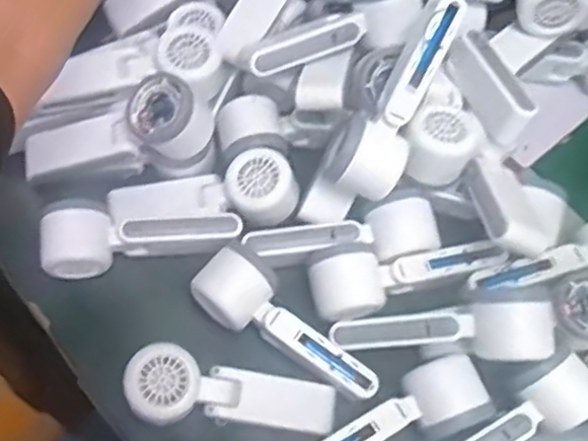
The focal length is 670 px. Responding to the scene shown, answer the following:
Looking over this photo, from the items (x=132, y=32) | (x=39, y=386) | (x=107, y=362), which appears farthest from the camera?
(x=39, y=386)

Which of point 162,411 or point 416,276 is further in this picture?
point 416,276

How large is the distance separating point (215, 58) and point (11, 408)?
0.460m

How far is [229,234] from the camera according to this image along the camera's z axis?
569mm

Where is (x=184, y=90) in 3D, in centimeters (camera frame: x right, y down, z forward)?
(-8.7, -10.2, 52.6)

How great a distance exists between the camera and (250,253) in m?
0.569

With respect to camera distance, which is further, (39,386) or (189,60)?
(39,386)

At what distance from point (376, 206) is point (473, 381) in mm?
161

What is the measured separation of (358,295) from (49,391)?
21.16 inches

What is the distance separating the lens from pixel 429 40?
0.513 meters

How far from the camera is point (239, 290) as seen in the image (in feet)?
1.795

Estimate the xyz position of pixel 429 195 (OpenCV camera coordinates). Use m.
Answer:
(0.117, -0.022, 0.597)

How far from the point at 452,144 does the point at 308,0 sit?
0.213 metres

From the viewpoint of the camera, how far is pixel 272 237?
1.874 ft

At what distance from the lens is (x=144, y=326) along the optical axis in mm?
563

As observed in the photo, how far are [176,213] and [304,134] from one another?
142 mm

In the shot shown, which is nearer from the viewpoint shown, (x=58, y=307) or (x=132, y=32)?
(x=58, y=307)

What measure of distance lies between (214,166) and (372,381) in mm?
227

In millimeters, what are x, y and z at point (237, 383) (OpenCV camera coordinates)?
(-44, 128, 527)

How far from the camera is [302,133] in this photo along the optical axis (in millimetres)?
630

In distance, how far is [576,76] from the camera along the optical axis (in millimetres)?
671

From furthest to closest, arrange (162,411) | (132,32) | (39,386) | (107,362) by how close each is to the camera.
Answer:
1. (39,386)
2. (132,32)
3. (107,362)
4. (162,411)

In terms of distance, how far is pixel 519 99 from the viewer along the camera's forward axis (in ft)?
1.868
